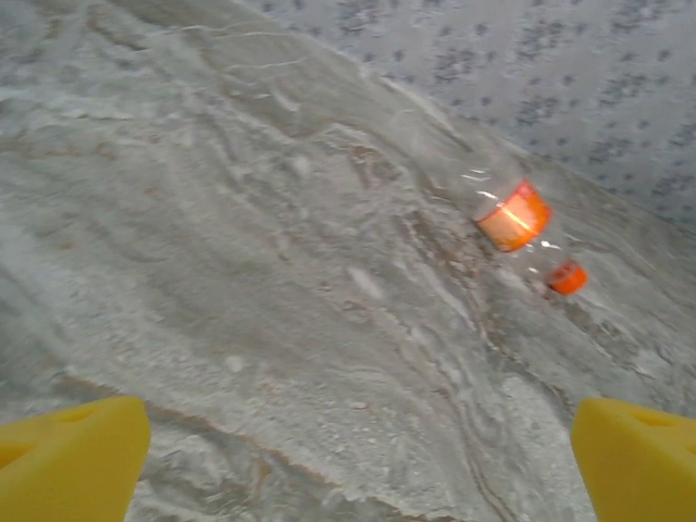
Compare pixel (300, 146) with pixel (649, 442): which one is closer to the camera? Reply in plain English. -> Pixel (649, 442) is in front.
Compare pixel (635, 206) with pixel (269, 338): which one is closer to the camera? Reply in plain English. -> Pixel (269, 338) is in front.
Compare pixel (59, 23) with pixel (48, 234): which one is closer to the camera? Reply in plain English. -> Pixel (48, 234) is in front.
